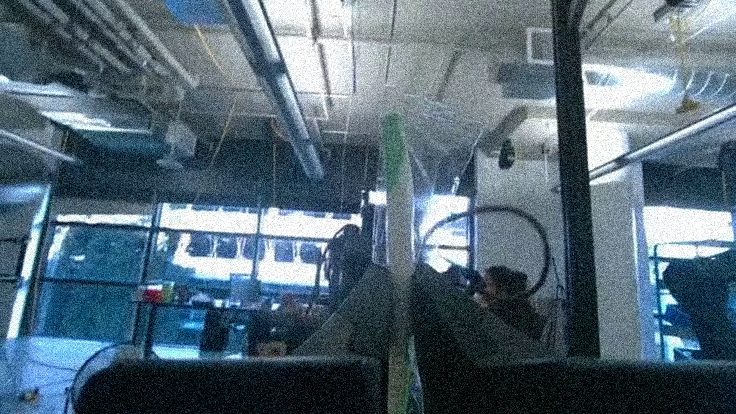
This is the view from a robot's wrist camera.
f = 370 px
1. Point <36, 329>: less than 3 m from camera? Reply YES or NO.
NO.
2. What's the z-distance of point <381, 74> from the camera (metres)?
Close to 3.52 m.
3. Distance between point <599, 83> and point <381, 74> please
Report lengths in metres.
Around 1.82 m, point to point.
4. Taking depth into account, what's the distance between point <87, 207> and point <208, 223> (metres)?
Around 1.54 m.
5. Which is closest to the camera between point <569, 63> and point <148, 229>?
I'd say point <569, 63>.
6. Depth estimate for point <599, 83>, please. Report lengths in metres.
It's roughly 2.77 m from the lens.
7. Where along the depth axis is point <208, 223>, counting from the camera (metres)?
Its depth is about 4.59 m.
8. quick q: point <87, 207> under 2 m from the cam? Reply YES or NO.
NO.
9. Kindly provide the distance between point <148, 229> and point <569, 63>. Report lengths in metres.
They're about 5.00 m apart.
